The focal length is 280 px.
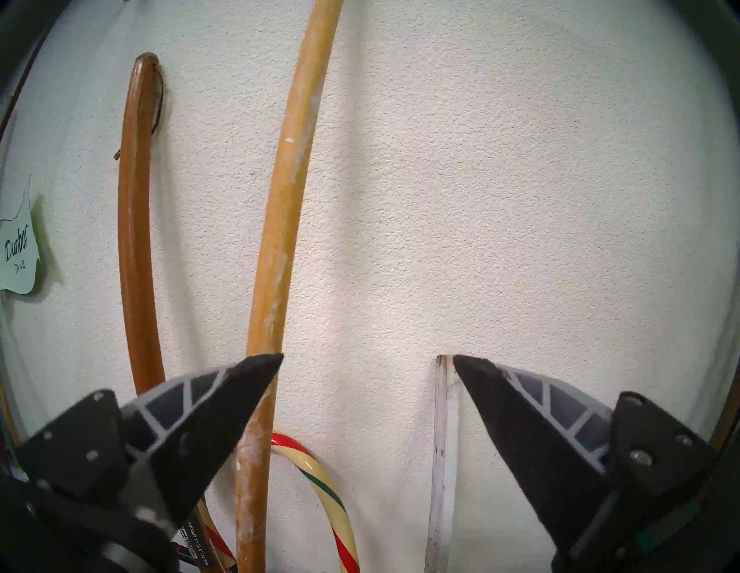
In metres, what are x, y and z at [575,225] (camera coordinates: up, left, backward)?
(0.064, -0.224, -0.278)

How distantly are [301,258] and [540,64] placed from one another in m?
0.328

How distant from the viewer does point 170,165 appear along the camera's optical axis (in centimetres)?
27.4

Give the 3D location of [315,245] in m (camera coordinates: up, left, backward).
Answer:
(0.040, 0.054, -0.288)

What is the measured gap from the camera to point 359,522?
35.8 centimetres

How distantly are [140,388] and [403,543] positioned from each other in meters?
0.422

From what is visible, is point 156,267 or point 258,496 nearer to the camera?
point 258,496

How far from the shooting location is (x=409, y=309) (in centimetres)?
29.8

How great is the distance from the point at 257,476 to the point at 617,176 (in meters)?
0.450

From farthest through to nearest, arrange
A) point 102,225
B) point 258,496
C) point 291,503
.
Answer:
point 291,503 → point 102,225 → point 258,496

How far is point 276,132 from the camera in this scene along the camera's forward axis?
0.877 feet

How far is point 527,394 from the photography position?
0.241 feet

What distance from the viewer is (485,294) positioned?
0.964 feet

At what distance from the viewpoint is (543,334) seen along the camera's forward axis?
0.988 feet

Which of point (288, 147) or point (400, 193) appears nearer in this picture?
point (288, 147)

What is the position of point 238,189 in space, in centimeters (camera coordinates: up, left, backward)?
(9.9, 13.3, -27.8)

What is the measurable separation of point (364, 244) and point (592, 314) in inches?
10.82

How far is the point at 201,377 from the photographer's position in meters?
0.087

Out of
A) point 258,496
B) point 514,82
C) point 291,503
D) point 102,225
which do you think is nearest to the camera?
point 258,496

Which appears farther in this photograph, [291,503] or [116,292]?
[291,503]

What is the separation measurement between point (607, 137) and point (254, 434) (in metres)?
0.441

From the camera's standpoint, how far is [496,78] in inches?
9.95

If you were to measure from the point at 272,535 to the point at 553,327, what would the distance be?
502mm
